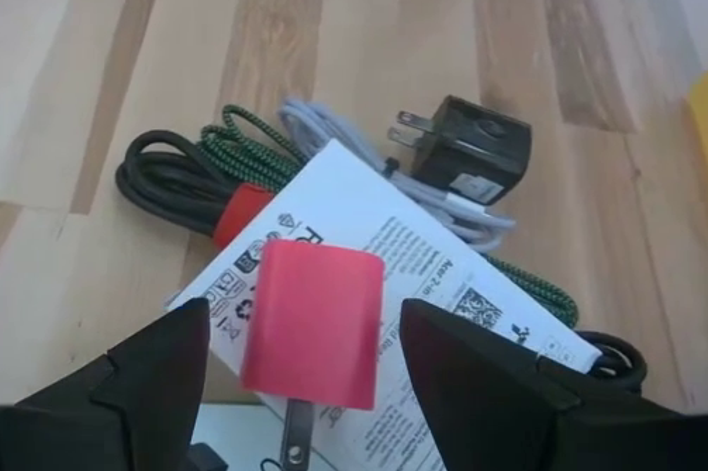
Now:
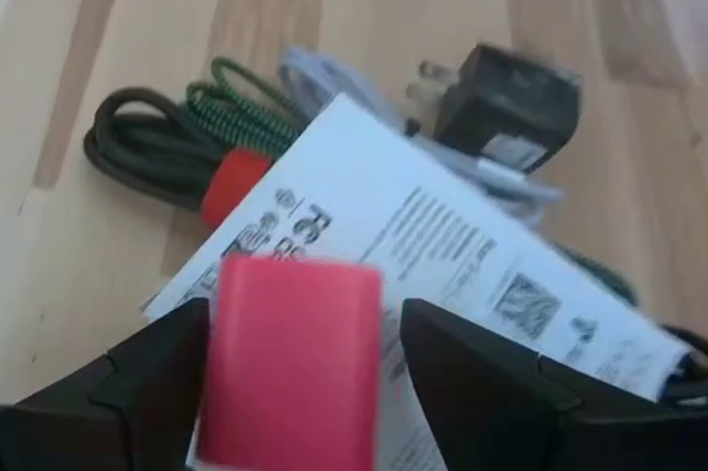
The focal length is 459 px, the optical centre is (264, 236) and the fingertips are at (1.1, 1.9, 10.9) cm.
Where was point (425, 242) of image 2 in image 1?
[398, 259]
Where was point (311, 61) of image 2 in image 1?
[307, 109]
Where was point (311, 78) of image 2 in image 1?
[307, 123]
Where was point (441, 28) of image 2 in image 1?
[418, 78]
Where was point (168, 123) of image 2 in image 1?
[186, 160]
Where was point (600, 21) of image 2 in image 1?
[556, 71]
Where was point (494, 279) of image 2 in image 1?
[451, 291]
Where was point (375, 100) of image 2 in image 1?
[360, 144]
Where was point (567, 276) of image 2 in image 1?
[510, 291]
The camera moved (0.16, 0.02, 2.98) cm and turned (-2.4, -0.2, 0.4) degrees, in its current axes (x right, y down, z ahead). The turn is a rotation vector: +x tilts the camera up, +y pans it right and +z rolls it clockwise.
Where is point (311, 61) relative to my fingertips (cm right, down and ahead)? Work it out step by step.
Same point in image 1: (307, 109)
Lens distortion: small
With the camera's turn undone = (307, 109) rotated by (2.4, 0.2, -0.4) degrees = (308, 88)
Parallax in y = 88 - 61 = 27 px
Pixels from centre = 88 - 236 = -148 px
Depth = (focal length × move down - pixels from centre × move ahead) / parallax = (459 × 0.02 - (-148) × 2.98) / 27 = (9.18 - (-441.04)) / 27 = 450.22 / 27 = 16.7 cm
Right of the camera = (x - centre x) × depth / focal length = (311 - 264) × 16.7 / 459 = 1.7 cm
Down from the camera = (y - centre y) × depth / focal length = (61 - 236) × 16.7 / 459 = -6.4 cm
From the fingertips = (right, down, depth) - fingertips = (1.7, -6.4, 16.7) - (1.1, 1.9, 10.9) = (0.6, -8.3, 5.8) cm
Would closing now pinch that exact spot? no
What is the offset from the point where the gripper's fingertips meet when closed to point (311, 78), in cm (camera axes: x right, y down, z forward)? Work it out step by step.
Same point in image 1: (307, 123)
Lens distortion: small
With the camera's turn undone = (307, 123) rotated by (2.4, 0.2, -0.4) degrees = (308, 102)
Parallax in y = 102 - 78 = 24 px
Pixels from centre = 102 - 236 = -134 px
Depth = (focal length × move down - pixels from centre × move ahead) / parallax = (459 × 0.02 - (-134) × 2.98) / 24 = (9.18 - (-399.32)) / 24 = 408.5 / 24 = 17.0 cm
Right of the camera = (x - centre x) × depth / focal length = (311 - 264) × 17.0 / 459 = 1.7 cm
Down from the camera = (y - centre y) × depth / focal length = (78 - 236) × 17.0 / 459 = -5.9 cm
From the fingertips = (right, down, depth) - fingertips = (1.7, -5.9, 17.0) - (1.1, 1.9, 10.9) = (0.6, -7.8, 6.1) cm
Would closing now pinch that exact spot? no
